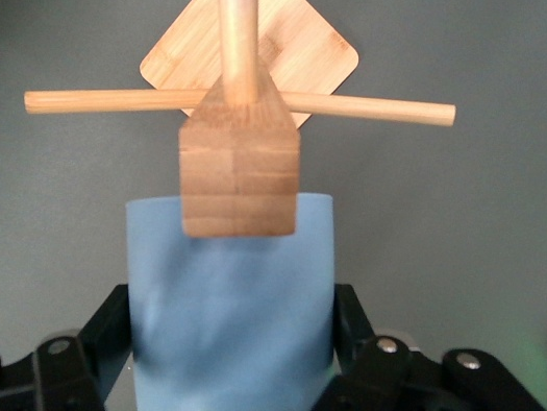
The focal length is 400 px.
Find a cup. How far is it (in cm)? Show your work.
Location: (230, 312)
Edge pixels: (131, 305), (333, 301)
Size in pixels = sqrt((333 - 131)^2 + (305 - 301)^2) = 202 px
Actual size ≈ 6.4 cm
Depth = focal length * actual size / size in pixels = 400 * 6.4 / 202 = 12.7 cm
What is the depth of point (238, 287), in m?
0.116
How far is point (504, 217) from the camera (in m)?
0.467
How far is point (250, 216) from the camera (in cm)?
8.8
